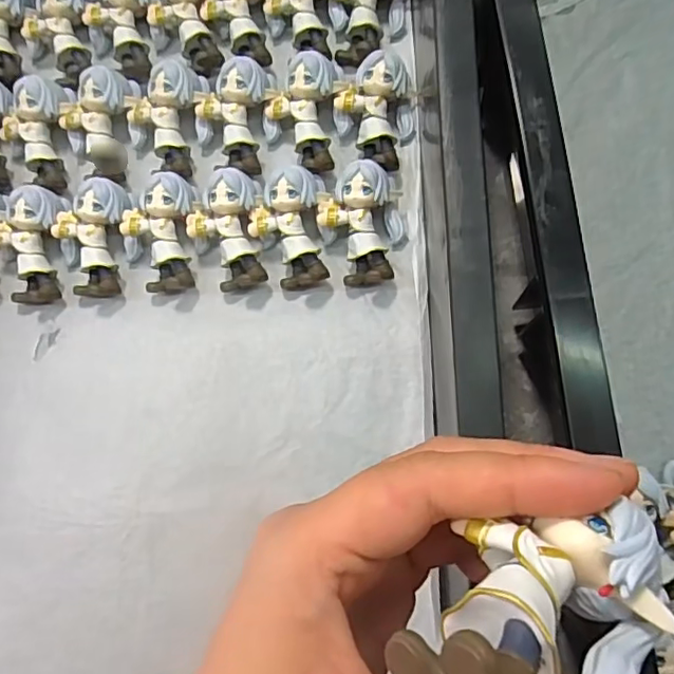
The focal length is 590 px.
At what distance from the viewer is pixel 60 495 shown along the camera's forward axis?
0.289 m

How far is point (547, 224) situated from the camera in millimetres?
225

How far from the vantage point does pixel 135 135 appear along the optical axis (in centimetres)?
33.4

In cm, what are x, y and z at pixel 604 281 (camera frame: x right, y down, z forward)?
(13.9, -2.9, 30.7)

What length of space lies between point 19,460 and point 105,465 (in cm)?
4.5

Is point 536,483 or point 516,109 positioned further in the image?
point 516,109

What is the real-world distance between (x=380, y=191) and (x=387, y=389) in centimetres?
10.0

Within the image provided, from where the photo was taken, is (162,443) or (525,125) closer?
(525,125)

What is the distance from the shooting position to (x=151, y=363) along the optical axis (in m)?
0.308

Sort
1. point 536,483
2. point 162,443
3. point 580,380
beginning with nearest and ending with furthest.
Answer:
point 536,483 < point 580,380 < point 162,443

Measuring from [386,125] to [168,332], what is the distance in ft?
0.518

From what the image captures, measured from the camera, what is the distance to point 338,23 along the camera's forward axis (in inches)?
13.08

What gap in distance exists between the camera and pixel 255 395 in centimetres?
30.3

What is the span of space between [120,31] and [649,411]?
0.346 meters

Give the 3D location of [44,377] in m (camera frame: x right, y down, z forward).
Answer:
(-0.154, 0.022, 0.313)

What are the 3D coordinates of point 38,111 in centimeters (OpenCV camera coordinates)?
(-16.2, -12.3, 32.2)

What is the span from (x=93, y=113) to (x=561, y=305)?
0.864ft

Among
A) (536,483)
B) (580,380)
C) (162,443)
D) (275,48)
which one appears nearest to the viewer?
(536,483)

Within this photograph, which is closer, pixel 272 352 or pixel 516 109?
pixel 516 109

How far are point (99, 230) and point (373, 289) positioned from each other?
14.9 centimetres

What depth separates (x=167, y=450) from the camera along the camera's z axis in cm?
29.4

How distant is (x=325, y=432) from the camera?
0.298 meters

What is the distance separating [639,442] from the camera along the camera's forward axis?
0.292 m
